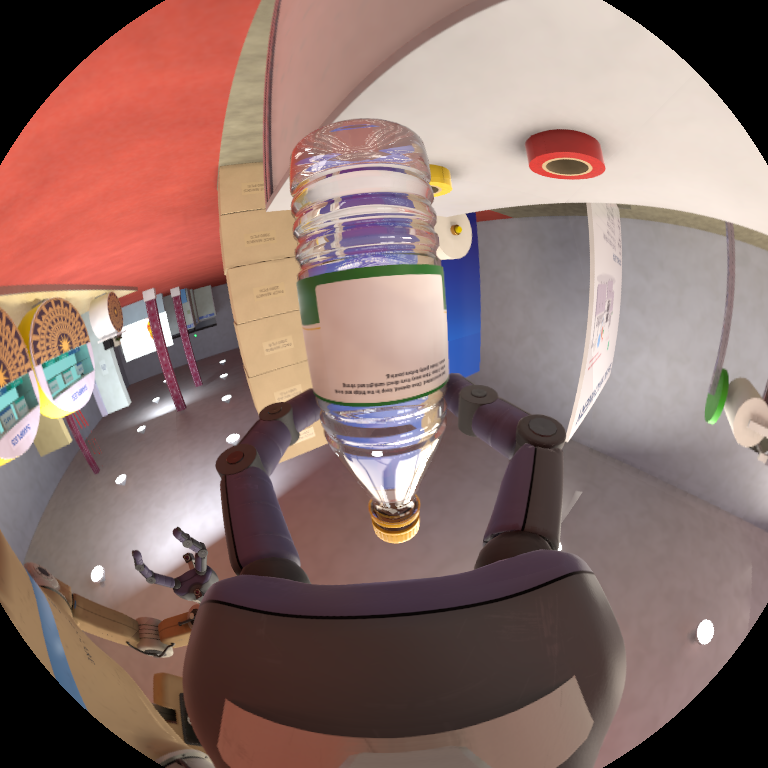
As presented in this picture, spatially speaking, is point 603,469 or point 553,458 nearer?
point 553,458

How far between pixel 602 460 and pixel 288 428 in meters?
6.004

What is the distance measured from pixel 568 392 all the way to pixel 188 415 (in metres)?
10.972

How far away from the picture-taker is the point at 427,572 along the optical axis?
109.42 inches

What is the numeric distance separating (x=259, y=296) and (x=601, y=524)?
523.7 centimetres

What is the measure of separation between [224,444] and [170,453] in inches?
71.33

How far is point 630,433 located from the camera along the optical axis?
11.420 ft

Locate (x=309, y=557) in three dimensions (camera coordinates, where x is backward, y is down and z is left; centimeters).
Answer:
(-308.6, 243.2, 104.4)

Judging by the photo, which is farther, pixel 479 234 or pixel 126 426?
pixel 126 426

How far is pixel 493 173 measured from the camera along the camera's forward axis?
0.639 ft

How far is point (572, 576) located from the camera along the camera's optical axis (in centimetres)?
2.9

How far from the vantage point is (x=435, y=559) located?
9.672ft

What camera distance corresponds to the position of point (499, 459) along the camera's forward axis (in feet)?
15.113

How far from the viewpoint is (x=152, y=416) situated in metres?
7.563

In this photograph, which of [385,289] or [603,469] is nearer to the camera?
[385,289]

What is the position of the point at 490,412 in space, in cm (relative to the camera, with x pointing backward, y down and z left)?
(-9.9, 1.1, -4.2)

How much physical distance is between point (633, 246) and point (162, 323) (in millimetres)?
14809

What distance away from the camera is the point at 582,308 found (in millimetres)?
3820

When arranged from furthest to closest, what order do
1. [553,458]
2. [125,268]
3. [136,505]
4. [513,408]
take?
1. [136,505]
2. [125,268]
3. [513,408]
4. [553,458]

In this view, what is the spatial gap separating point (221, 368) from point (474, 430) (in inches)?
583.62

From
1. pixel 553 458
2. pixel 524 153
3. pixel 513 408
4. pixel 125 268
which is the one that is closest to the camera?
pixel 553 458

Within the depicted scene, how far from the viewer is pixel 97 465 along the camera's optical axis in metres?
4.227

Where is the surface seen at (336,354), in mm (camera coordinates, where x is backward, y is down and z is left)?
(-94, -11, 17)
